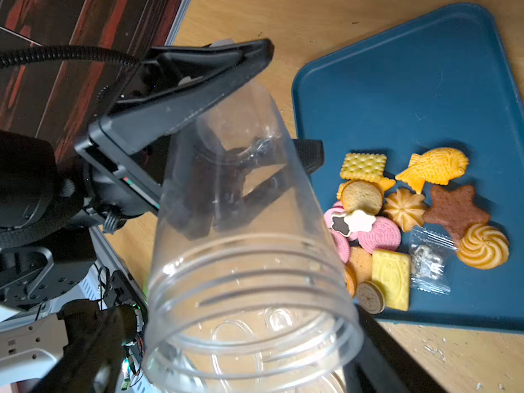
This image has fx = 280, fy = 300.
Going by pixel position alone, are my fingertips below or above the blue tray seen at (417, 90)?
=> Below.
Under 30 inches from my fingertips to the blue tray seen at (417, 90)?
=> Yes.
